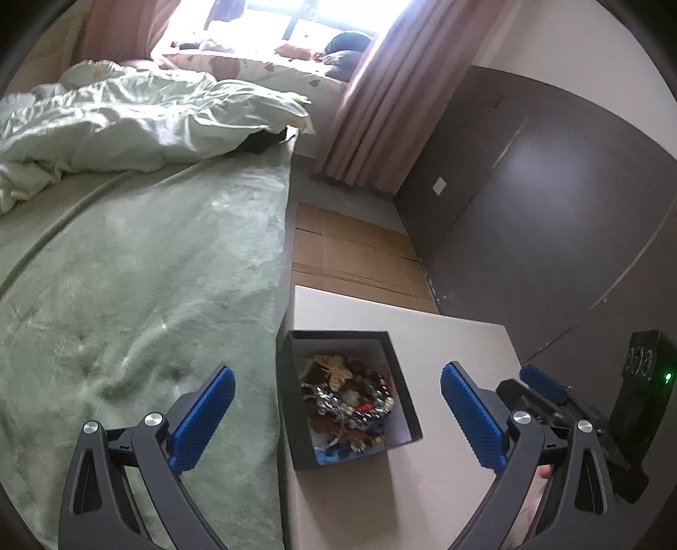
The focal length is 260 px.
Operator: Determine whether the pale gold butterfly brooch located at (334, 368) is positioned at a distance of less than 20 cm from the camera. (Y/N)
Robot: N
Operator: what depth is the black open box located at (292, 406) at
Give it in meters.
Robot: ~0.186 m
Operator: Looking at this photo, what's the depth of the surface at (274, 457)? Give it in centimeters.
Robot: ~19.9 cm
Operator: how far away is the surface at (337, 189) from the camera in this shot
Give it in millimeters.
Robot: ~1587 mm
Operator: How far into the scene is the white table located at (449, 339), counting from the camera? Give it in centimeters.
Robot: ~38.6 cm
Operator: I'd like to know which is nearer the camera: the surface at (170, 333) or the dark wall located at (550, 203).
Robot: The surface at (170, 333)
